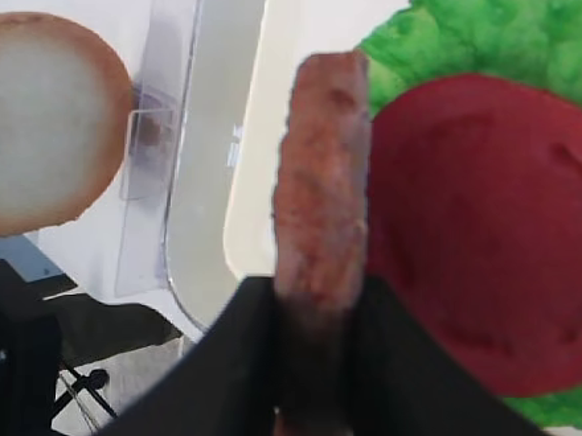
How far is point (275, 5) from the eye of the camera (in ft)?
0.785

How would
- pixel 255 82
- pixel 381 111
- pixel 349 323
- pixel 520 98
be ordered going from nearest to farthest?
pixel 349 323 < pixel 520 98 < pixel 381 111 < pixel 255 82

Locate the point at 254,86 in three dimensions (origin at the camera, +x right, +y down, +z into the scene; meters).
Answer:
(-0.014, -0.052, 0.253)

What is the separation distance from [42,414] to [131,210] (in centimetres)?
20.2

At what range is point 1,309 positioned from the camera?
42.0 centimetres

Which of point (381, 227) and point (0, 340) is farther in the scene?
point (0, 340)

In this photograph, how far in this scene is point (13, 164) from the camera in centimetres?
26.6

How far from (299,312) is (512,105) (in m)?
0.080

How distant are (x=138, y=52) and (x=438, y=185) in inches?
7.39

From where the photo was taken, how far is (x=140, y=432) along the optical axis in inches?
2.78

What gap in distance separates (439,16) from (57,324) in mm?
338

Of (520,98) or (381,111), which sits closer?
(520,98)

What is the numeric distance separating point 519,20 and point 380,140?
0.153 feet

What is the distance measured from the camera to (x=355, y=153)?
0.111 meters

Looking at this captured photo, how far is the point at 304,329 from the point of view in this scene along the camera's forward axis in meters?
0.108

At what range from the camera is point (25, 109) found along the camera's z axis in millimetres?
260

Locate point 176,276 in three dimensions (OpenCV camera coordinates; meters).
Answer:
(-0.047, 0.024, 0.268)

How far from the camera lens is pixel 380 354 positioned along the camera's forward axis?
0.294 ft

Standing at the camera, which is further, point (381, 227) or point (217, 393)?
point (381, 227)

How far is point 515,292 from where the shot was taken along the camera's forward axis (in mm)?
157

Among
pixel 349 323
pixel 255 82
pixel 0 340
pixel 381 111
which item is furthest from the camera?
pixel 0 340

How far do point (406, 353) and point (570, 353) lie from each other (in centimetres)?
7.9

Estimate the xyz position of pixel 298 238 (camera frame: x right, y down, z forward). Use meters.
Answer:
(0.001, 0.003, 0.106)
